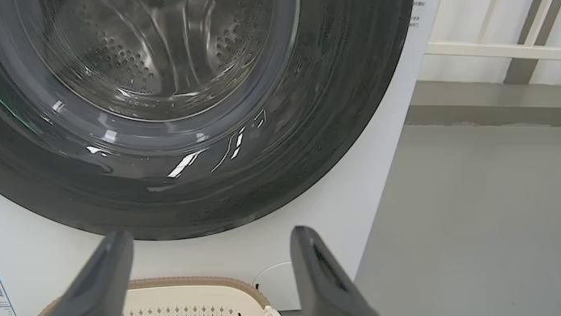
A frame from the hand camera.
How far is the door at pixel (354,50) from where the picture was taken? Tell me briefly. In this image, the depth of the door at pixel (354,50) is roughly 37.9 centimetres.
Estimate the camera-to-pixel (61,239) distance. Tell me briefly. From the viewpoint of this photo, pixel (61,239) is 45.5 centimetres away.
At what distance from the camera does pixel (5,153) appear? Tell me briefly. Seen from the camera, pixel (5,153) lies at a depth of 36.5 centimetres.
